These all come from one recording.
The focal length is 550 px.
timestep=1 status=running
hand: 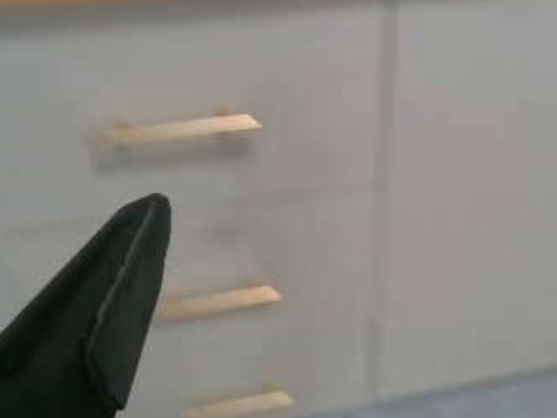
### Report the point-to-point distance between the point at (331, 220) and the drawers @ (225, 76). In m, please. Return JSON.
{"result_m": 0.224}

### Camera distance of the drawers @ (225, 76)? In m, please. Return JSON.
{"result_m": 0.521}

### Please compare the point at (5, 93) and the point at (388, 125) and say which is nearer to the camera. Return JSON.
{"result": "point at (5, 93)"}

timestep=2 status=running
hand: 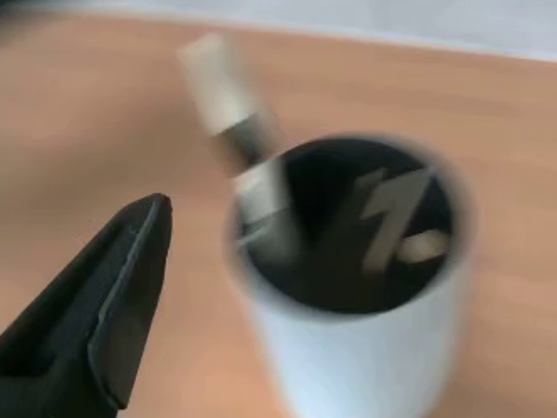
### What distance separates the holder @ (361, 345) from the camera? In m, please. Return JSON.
{"result_m": 0.309}

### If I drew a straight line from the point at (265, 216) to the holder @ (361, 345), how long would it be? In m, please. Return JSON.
{"result_m": 0.100}

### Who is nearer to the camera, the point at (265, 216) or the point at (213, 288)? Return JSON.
{"result": "point at (265, 216)"}

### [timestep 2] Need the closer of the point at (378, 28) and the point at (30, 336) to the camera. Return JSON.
{"result": "point at (30, 336)"}

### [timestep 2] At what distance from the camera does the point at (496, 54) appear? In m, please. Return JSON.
{"result_m": 0.739}

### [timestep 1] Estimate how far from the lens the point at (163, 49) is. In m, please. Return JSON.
{"result_m": 0.495}

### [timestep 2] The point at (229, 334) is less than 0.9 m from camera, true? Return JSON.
{"result": true}

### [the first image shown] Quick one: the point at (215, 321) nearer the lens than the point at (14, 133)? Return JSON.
{"result": false}

